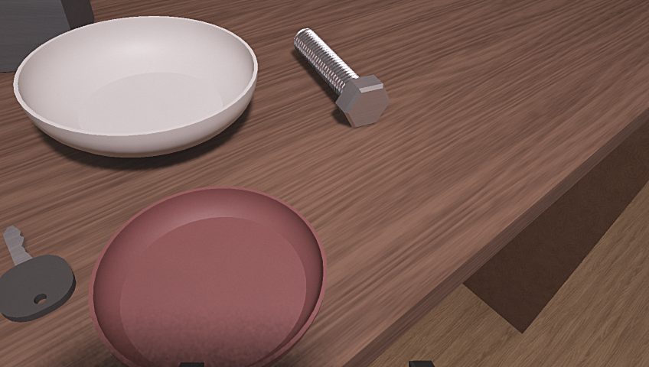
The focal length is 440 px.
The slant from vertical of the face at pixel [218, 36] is 7 degrees.
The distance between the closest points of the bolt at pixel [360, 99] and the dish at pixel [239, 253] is 72 mm.
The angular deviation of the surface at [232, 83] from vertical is 52 degrees.
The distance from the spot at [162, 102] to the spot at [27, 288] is 114 mm.
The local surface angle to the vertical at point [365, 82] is 89 degrees.
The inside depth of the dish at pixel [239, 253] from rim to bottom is 11 mm.
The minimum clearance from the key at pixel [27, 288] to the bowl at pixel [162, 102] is 38 mm.
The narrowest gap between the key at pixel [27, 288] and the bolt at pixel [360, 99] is 140 mm.
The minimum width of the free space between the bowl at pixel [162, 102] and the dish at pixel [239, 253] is 23 mm.
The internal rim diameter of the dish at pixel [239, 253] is 76 mm.
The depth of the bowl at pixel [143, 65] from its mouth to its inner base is 25 mm.
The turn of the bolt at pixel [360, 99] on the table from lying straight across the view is 63 degrees.
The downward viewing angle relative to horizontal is 44 degrees.
